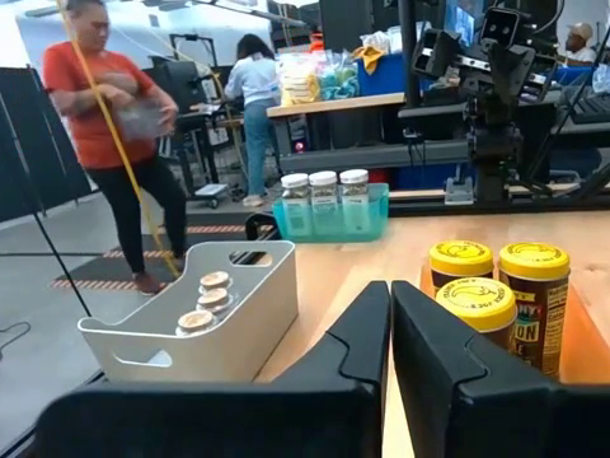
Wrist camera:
- Can you measure pixel [543, 229] to pixel [324, 342] (cm)? Round it.
- Roughly 64 cm.
- So how far away from us is pixel [324, 342] in this picture (cm)? Round it.
- I'd say 7 cm.
- Between pixel [543, 229] and pixel [362, 27], which is further from where the shot was taken?
- Pixel [362, 27] is further.
- Which is nearer in depth, pixel [348, 176] or pixel [413, 304]?
- Pixel [413, 304], I think.
- Pixel [343, 99] is how far from the camera (cm)? Round it.
- Maybe 228 cm.
- Where along the depth axis is pixel [608, 340], counting from the camera (cm)? Round it.
- It's roughly 34 cm from the lens.
